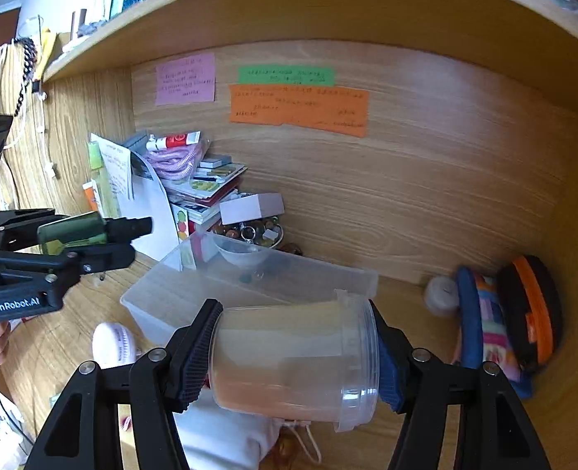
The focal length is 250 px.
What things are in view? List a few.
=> Gripper, clear container, plastic bin, sticky notes, booklets, pouches
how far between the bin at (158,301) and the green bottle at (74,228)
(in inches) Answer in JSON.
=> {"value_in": 6.9}
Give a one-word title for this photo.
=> Grasping
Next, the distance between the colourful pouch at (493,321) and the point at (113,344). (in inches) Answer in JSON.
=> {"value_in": 17.0}
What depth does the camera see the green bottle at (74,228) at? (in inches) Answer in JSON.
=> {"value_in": 5.6}
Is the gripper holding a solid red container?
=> No, it's clear.
